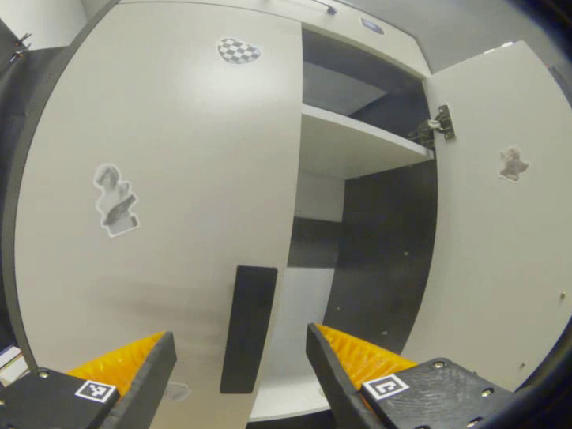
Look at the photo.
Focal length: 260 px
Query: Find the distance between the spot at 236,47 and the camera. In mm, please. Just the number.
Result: 207
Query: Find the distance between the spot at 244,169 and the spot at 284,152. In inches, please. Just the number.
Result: 1.7
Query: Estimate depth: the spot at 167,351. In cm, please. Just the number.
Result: 11.9
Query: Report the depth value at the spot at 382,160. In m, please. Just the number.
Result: 0.399
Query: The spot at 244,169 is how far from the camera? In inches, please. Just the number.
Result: 8.2
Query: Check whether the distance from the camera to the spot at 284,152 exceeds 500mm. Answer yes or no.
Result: No
